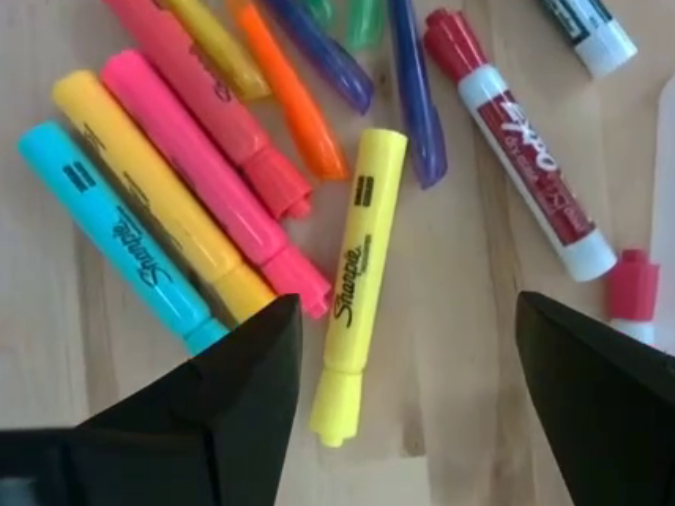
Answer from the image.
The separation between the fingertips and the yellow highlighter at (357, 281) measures 3.3 inches.
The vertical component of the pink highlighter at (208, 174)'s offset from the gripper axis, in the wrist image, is 0.4 inches up.
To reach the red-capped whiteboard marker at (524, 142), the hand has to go right.
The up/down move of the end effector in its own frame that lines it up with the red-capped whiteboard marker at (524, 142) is 0.7 inches up.
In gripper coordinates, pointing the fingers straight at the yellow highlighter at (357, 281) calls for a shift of 0.6 inches left and 1.1 inches down.
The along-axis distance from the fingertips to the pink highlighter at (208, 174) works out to 3.5 inches.
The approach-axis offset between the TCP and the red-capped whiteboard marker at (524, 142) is 4.0 inches.
